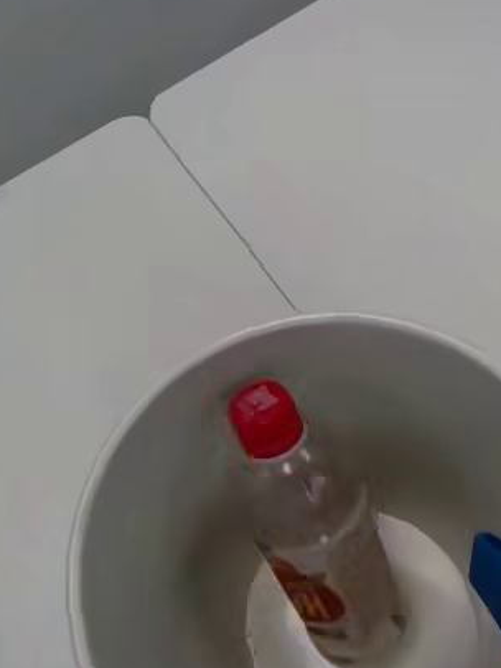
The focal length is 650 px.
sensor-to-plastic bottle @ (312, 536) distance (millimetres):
294
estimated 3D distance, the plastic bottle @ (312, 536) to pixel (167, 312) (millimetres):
347
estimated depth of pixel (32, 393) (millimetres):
586
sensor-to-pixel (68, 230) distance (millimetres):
691
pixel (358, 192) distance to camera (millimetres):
631
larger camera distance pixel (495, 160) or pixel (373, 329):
pixel (495, 160)
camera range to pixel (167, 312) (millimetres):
604
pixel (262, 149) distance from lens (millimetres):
689
